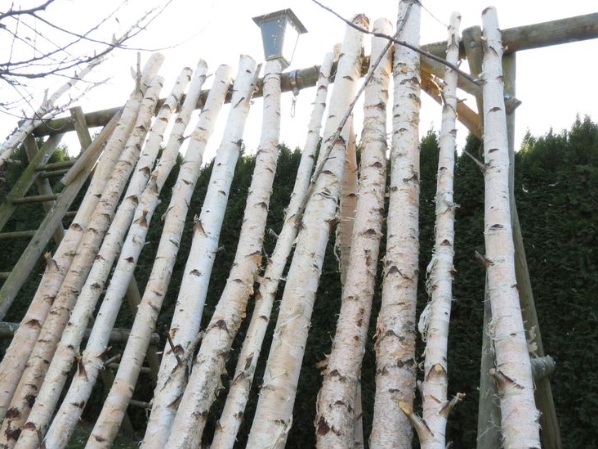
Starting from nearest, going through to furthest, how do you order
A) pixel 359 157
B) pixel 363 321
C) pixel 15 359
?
pixel 363 321 < pixel 15 359 < pixel 359 157

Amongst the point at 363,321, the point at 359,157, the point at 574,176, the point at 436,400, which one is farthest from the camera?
the point at 359,157

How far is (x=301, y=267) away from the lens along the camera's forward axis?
99.7 inches

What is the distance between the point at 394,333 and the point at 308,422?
90.8 inches

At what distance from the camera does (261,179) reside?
3097 millimetres

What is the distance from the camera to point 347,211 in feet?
10.2

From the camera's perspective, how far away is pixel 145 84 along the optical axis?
166 inches

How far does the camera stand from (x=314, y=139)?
3.13 m

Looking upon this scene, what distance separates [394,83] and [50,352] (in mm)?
2465

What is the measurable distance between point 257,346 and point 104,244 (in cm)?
138

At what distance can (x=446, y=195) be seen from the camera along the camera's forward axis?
8.17ft

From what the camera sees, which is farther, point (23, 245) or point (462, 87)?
point (23, 245)

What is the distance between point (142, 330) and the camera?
280 cm

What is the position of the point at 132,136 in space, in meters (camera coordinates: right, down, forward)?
(-1.20, -0.64, 3.87)

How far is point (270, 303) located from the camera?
8.18ft

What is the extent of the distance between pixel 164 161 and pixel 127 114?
0.77m

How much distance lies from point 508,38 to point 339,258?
149cm

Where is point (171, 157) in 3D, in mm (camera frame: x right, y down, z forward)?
(-852, -448, 3584)

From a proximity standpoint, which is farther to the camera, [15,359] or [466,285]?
[466,285]

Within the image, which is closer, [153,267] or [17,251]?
[153,267]

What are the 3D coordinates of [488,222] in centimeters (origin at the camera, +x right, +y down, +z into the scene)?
(81, -1, 232)

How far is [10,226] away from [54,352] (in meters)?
4.33

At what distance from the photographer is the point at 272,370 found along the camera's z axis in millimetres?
2260
